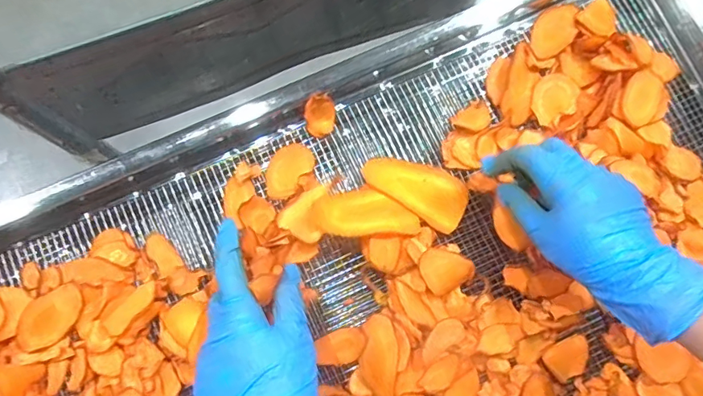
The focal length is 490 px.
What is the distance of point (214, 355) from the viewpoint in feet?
1.04

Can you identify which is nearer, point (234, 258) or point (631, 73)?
point (234, 258)

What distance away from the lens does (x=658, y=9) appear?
47.4cm

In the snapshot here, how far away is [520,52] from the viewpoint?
0.44 meters

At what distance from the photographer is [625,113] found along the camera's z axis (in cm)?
43.0

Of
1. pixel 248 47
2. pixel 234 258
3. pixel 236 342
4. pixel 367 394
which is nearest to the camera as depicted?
pixel 236 342

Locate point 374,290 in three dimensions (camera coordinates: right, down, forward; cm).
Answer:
(2.0, 8.0, 42.2)

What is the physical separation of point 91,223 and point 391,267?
26.7 cm

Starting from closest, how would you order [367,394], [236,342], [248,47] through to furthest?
1. [236,342]
2. [367,394]
3. [248,47]

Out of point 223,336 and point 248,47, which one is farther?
point 248,47

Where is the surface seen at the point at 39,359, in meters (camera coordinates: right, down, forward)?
(-0.256, 0.132, 0.400)

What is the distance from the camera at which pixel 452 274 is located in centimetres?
39.4

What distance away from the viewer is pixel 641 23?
1.565 feet

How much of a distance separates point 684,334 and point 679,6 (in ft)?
1.10

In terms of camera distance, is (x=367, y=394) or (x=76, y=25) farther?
(x=76, y=25)

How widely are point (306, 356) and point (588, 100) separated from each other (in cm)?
32.3

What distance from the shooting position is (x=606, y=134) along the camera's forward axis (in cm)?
42.9

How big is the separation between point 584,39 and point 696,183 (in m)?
0.16

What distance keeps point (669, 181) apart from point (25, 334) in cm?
56.5

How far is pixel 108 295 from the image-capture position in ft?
1.31

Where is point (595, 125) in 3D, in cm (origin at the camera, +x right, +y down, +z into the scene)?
(21.7, -6.5, 43.5)

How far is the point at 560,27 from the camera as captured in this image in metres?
0.46

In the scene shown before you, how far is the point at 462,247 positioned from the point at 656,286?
16.1 centimetres
